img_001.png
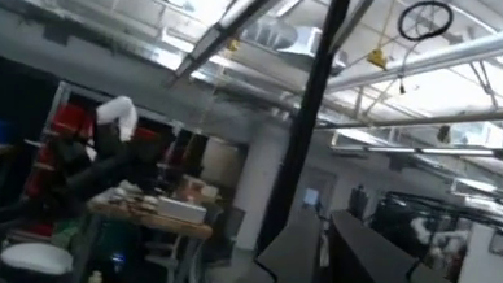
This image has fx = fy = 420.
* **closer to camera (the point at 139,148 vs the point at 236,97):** point at 139,148
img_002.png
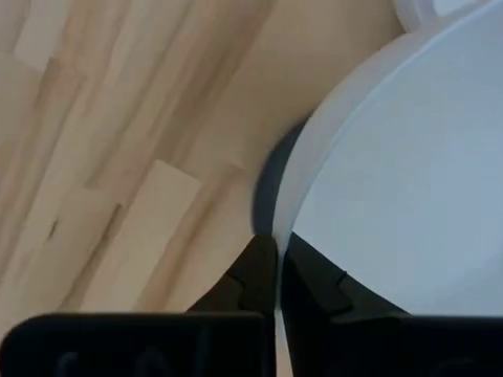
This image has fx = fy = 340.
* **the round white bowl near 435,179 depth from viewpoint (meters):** 0.14
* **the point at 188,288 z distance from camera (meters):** 0.31
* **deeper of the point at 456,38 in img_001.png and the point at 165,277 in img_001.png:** point at 456,38 in img_001.png
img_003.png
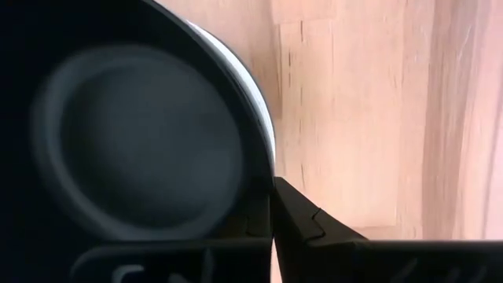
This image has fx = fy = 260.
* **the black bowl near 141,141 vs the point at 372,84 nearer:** black bowl near 141,141
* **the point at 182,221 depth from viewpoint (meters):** 0.16
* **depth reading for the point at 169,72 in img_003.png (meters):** 0.14
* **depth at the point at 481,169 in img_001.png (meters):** 5.12
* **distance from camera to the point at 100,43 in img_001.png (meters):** 4.54
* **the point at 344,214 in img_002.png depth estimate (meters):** 0.13
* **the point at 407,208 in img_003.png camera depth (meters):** 0.22
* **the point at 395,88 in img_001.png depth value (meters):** 4.69
